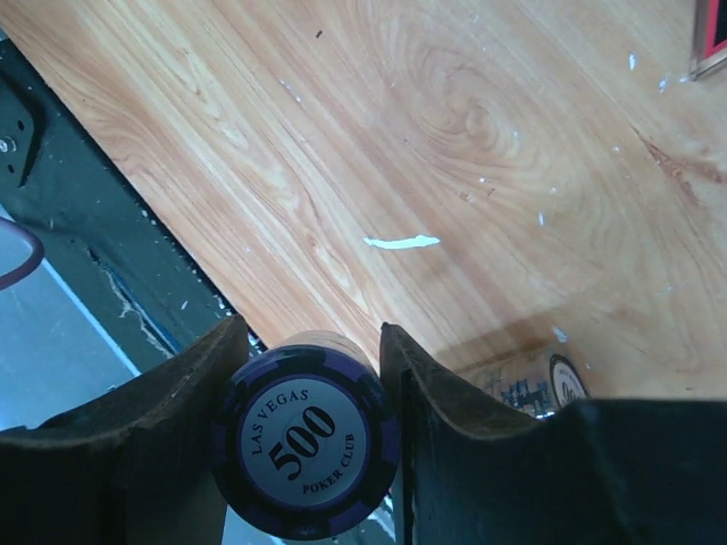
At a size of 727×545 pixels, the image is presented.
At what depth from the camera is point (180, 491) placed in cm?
8.5

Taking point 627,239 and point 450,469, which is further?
point 627,239

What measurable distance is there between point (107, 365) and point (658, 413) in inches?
15.67

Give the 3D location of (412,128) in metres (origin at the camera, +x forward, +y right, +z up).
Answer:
(0.183, 0.018, 0.054)

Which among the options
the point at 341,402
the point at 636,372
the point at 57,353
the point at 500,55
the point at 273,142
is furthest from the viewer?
the point at 57,353

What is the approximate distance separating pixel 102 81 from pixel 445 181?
0.632 ft

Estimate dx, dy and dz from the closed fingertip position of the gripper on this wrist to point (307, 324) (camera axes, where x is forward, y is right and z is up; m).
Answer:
(0.101, -0.014, -0.009)

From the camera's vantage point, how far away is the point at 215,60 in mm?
211

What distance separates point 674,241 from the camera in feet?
0.526

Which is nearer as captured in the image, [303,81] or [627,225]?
[627,225]

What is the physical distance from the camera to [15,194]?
324mm

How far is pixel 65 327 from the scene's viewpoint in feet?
1.216

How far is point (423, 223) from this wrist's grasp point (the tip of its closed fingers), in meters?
0.073

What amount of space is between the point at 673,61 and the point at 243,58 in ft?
0.508

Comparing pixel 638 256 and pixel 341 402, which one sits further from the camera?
pixel 638 256

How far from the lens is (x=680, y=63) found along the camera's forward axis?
141 millimetres

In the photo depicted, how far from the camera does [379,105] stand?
185mm

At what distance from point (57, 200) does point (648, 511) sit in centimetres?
35.9

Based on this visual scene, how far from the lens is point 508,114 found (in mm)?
167

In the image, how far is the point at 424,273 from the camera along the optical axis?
0.676 feet

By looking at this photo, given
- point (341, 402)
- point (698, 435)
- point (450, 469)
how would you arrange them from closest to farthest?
point (698, 435) → point (450, 469) → point (341, 402)

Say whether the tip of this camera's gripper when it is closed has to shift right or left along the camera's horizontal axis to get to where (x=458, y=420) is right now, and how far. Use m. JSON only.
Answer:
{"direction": "right", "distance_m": 0.030}

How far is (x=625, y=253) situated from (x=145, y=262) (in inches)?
10.02

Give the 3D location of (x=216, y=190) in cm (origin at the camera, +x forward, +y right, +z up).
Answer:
(24.2, -7.5, 4.2)

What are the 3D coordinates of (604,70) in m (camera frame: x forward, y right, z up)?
(0.150, 0.072, 0.061)

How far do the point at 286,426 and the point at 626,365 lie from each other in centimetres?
14.1

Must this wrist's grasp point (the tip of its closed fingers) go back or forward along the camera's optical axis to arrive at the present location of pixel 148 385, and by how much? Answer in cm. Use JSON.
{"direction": "back", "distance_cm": 5.9}
